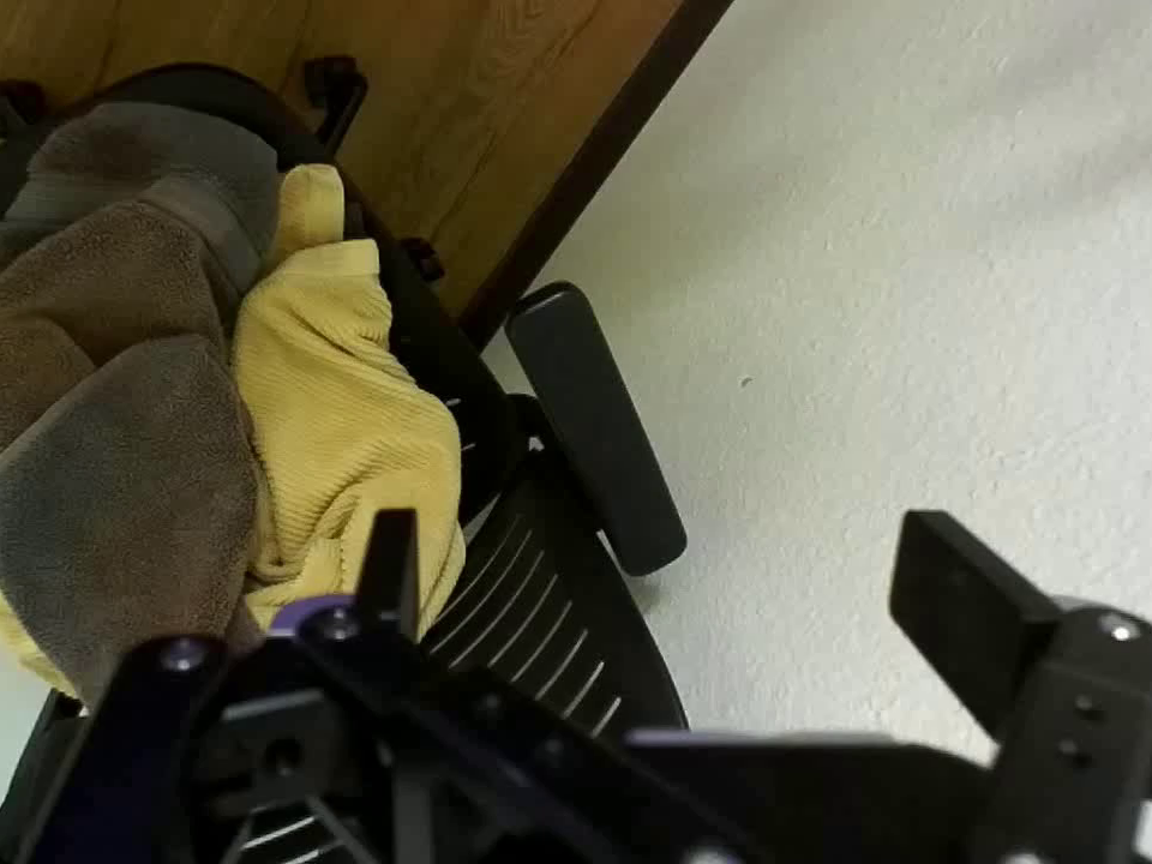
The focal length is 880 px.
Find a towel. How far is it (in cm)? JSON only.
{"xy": [355, 433], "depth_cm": 65.9}
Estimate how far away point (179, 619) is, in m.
0.625
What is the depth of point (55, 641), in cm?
63.1
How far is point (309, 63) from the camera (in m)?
1.134
